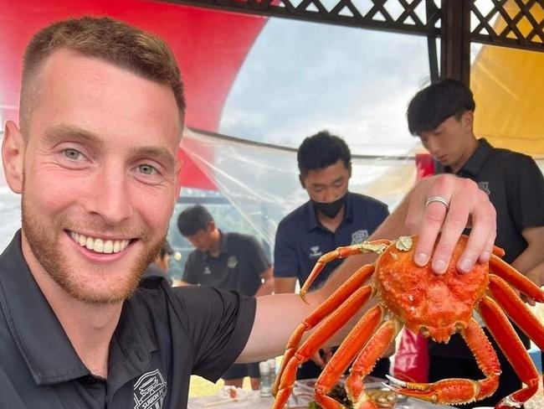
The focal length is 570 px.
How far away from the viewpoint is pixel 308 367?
2842 millimetres

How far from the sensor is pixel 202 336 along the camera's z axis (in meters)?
1.45

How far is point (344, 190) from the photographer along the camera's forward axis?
3.01 metres

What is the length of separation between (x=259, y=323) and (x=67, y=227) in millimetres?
663

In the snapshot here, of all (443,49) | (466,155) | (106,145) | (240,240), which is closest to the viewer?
(106,145)

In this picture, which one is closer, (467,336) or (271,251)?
(467,336)

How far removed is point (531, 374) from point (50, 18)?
9.02ft

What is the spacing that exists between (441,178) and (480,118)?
2.95 m

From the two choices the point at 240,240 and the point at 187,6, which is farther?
the point at 240,240

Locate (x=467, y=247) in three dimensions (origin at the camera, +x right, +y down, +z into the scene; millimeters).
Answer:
(380, 84, 1100)

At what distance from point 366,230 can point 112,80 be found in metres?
2.11

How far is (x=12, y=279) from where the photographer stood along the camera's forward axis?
1082 mm

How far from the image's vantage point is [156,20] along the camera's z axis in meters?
3.12

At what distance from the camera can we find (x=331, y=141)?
9.64 feet

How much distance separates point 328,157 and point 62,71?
1.94 m

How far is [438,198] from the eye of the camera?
1168mm

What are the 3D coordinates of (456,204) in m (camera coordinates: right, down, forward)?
(0.37, 0.00, 1.15)

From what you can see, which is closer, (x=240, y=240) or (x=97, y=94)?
(x=97, y=94)

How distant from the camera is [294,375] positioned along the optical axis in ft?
4.21

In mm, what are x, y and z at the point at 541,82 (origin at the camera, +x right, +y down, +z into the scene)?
(1922, -870, 4043)

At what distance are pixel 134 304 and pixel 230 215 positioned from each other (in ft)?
8.85

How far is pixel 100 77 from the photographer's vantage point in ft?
3.54

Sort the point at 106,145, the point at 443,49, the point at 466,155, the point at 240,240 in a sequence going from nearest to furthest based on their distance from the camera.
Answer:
the point at 106,145 < the point at 466,155 < the point at 443,49 < the point at 240,240
